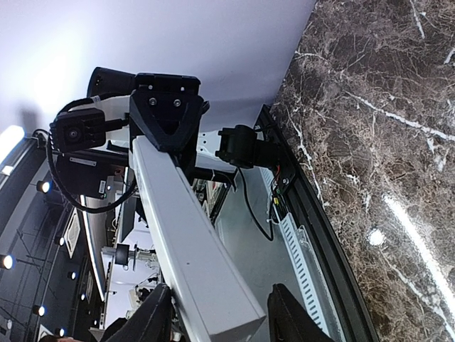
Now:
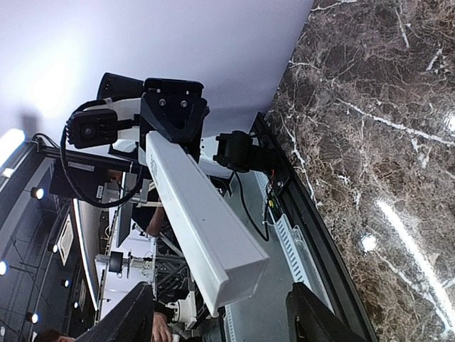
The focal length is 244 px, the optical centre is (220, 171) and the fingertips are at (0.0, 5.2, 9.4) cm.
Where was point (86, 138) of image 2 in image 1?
[71, 142]
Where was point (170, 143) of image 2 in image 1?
[159, 152]
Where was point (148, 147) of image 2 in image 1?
[135, 156]
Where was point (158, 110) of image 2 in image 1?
[147, 112]
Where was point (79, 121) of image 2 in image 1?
[62, 124]
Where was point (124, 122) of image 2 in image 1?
[113, 123]
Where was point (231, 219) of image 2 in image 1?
[221, 258]
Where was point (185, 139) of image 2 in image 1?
[175, 147]
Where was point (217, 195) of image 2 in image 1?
[206, 225]
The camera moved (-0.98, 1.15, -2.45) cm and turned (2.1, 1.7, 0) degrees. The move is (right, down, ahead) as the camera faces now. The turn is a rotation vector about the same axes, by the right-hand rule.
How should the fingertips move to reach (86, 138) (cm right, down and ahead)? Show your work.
Match in image 1: (71, 142)
Lens distortion: too large to triangulate
Depth by eye ≈ 21.8 cm
Right of the camera ≈ -13.5 cm
Down from the camera ≈ -3.3 cm
From the fingertips = (right, down, depth) - fingertips = (-13.5, -3.3, 21.8) - (0.0, 5.2, 9.4) = (-13.5, -8.5, 12.4) cm
Would the fingertips close on that exact spot? no
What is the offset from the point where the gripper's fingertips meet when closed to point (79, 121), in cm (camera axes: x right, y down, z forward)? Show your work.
Match in image 1: (62, 124)
Lens distortion: too large to triangulate
Depth by eye ≈ 20.8 cm
Right of the camera ≈ -13.9 cm
Down from the camera ≈ -4.9 cm
From the fingertips = (right, down, depth) - fingertips = (-13.9, -4.9, 20.8) - (0.0, 5.2, 9.4) = (-13.9, -10.1, 11.4) cm
Would the fingertips close on that exact spot? no
